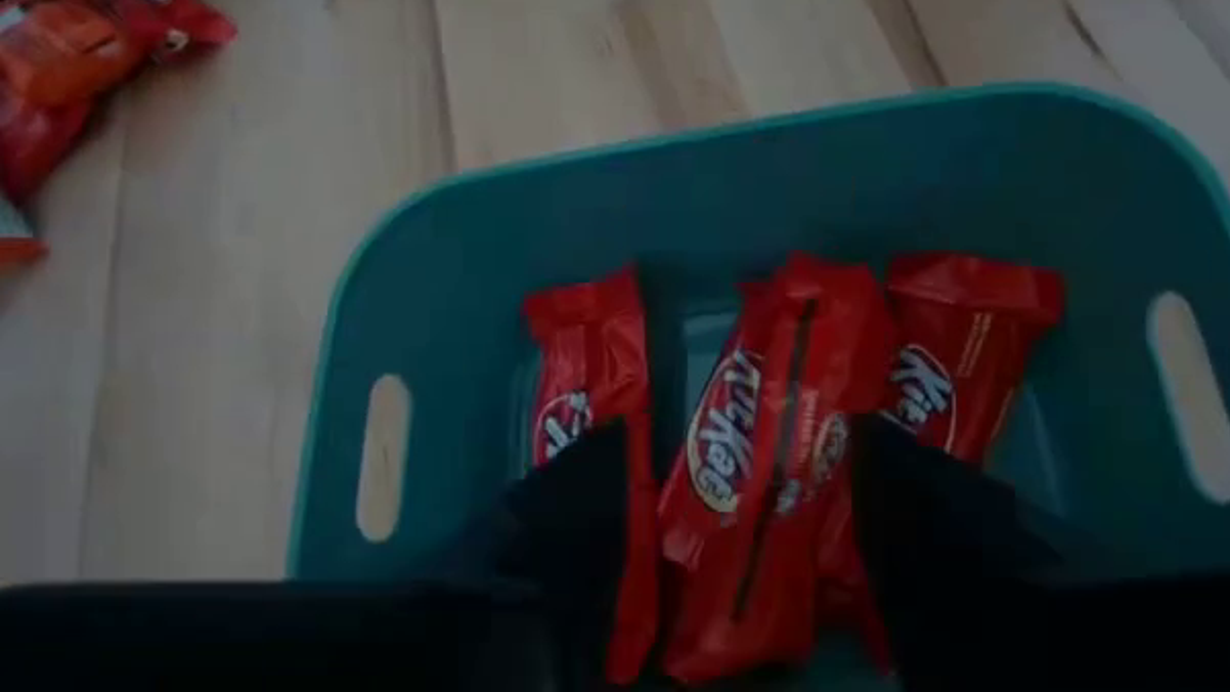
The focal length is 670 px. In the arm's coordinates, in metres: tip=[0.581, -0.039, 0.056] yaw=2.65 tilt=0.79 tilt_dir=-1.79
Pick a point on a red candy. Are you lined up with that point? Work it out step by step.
Red candy: pixel (717, 490)
Going straight down, the gripper lands at: (749, 466)
Gap right in the image ≈ -0.009 m
Gap up in the image ≈ -0.002 m
Image right, in the arm's axes = (cos(yaw), sin(yaw)) = (cos(2.65), sin(2.65)) = (-0.882, 0.472)
Image up, in the arm's axes = (-sin(yaw), cos(yaw)) = (-0.472, -0.882)
Move = gap right * image right + gap up * image up = -0.009 * (-0.882, 0.472) + (-0.002) * (-0.472, -0.882) = (0.009, -0.002) m
Target = tip + move = (0.581, -0.039) + (0.009, -0.002) = (0.590, -0.041) m
Length of the move = sqrt(0.009^2 + (-0.002)^2) = 0.009 m
Lined up (within 0.02 m)? 0.009 < 0.02, so yes
